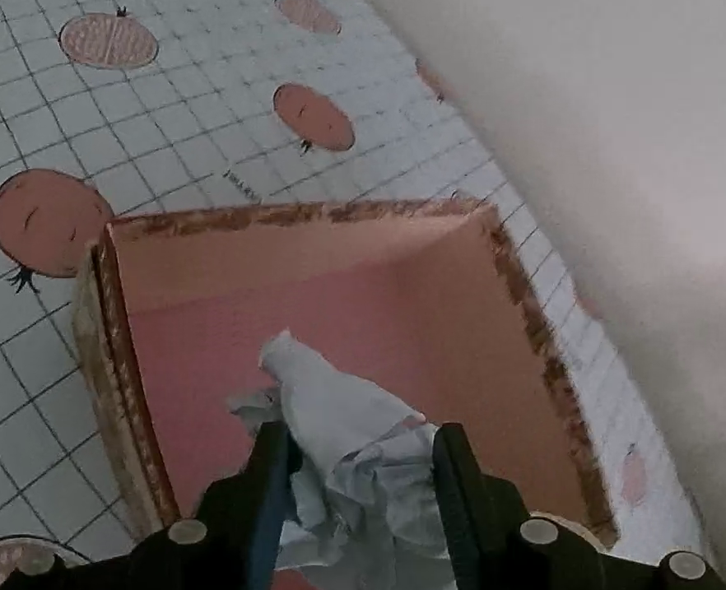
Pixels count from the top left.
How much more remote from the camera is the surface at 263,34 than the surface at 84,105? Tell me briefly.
My estimate is 12.2 cm.

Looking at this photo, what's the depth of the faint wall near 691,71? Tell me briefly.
Somewhere near 39.5 cm.

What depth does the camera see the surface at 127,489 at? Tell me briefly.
It's about 17.9 cm away.

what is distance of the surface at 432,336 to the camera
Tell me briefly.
Estimated at 33.8 cm.

